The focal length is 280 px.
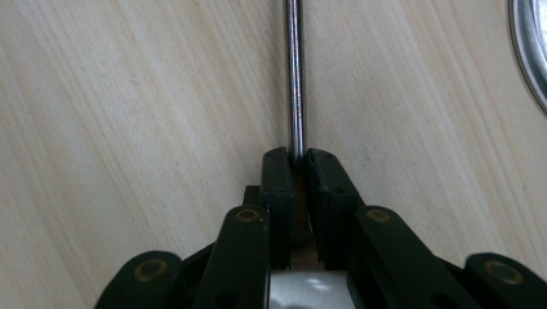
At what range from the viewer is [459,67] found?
0.118m

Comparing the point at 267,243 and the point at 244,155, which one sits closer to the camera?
the point at 267,243

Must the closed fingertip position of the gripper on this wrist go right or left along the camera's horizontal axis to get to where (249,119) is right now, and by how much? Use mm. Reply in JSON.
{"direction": "left", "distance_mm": 18}

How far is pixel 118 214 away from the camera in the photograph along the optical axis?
0.361ft

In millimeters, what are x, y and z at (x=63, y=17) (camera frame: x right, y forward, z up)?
(-80, 107, 53)

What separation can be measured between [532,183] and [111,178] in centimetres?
17.7

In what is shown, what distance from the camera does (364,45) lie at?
0.115 metres

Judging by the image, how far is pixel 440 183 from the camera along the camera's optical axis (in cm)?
11.9

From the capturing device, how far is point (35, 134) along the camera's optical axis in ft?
0.351

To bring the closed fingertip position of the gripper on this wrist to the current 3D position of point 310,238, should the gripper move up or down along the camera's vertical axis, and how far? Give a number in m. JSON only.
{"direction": "down", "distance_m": 0.020}

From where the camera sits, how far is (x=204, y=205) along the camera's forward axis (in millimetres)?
113

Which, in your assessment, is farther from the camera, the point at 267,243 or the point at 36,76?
the point at 36,76

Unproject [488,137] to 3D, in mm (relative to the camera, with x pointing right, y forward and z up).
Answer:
(92, 120, 7)

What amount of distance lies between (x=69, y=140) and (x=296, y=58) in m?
0.092

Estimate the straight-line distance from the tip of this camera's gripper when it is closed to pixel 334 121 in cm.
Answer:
2.6

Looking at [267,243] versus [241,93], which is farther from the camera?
[241,93]

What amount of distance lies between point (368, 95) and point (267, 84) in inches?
1.65

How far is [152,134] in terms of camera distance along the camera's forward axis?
0.110 meters

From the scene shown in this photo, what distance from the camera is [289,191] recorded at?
76 millimetres

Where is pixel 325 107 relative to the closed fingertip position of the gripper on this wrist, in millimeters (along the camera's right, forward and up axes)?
(13, 2, 26)

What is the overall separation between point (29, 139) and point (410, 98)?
153mm

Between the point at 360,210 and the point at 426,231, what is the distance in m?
0.066

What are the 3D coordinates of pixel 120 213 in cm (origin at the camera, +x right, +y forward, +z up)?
(-6.0, 11.0, -2.3)

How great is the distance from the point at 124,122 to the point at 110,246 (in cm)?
4.9

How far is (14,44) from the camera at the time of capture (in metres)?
0.106
